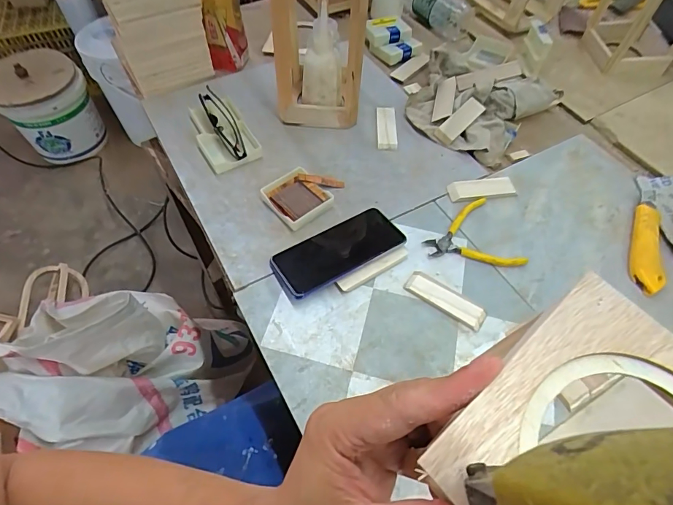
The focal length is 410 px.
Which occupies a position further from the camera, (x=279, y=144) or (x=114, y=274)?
(x=114, y=274)

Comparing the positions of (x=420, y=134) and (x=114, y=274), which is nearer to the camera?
(x=420, y=134)

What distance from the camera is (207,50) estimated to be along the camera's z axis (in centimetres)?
69.2

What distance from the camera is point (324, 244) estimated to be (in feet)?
1.71

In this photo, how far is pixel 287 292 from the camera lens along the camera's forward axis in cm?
48.6

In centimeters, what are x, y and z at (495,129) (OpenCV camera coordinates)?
(24.5, -19.0, 63.4)

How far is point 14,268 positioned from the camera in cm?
127.3

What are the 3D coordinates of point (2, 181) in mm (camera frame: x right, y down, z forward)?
(-1228, -262, 1512)

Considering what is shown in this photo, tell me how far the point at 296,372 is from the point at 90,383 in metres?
0.55

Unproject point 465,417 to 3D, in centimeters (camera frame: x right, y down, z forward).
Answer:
(5.4, 6.9, 17.1)

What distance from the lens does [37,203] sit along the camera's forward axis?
1470 mm

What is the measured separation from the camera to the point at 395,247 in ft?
1.69

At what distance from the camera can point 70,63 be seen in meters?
1.43

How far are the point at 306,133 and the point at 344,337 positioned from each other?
343 millimetres

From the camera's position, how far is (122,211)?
1.39 metres

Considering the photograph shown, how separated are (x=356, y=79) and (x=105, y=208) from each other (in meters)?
1.18

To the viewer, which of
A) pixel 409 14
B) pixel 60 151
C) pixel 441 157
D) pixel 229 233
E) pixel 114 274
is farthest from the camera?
pixel 60 151

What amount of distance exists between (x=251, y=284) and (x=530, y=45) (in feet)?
2.10

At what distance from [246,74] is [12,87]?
112.7 centimetres

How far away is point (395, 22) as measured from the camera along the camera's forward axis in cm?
74.2

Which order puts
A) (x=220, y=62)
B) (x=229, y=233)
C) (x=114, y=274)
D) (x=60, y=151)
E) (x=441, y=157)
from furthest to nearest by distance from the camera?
(x=60, y=151) > (x=114, y=274) > (x=220, y=62) > (x=441, y=157) > (x=229, y=233)

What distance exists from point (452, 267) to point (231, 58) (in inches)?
20.91

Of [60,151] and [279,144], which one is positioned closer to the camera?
[279,144]
